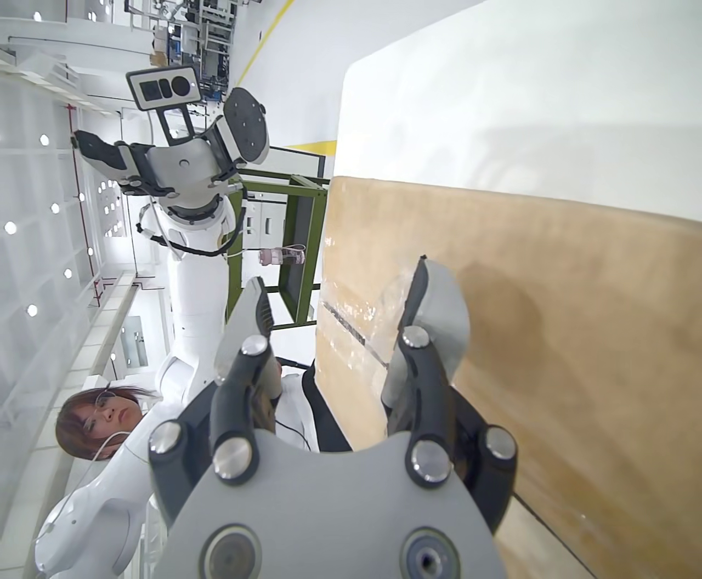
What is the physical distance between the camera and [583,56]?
7.21 inches

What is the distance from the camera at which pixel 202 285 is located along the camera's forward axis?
1.303ft

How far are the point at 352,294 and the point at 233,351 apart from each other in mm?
135

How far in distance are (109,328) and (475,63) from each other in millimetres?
6984

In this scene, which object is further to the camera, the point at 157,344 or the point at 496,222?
the point at 157,344

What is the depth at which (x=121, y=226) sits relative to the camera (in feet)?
18.637

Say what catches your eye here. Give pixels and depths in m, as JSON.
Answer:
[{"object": "box", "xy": [549, 308], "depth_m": 0.090}, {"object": "green rack", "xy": [313, 241], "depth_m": 1.032}]

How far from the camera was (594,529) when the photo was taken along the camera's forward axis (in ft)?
0.248

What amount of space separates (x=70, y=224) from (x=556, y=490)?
7683 millimetres

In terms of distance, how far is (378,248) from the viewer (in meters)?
0.180

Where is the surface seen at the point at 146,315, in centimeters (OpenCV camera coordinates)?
(-421.7, 84.0, 549.5)

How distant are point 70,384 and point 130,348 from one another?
44.58 inches

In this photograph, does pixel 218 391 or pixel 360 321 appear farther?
pixel 360 321

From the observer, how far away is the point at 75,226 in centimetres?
519.1

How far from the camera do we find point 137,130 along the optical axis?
537.6 centimetres

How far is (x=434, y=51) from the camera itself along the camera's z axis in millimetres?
313

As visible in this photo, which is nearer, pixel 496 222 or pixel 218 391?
pixel 218 391

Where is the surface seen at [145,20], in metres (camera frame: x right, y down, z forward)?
(-3.453, -4.497, 4.113)
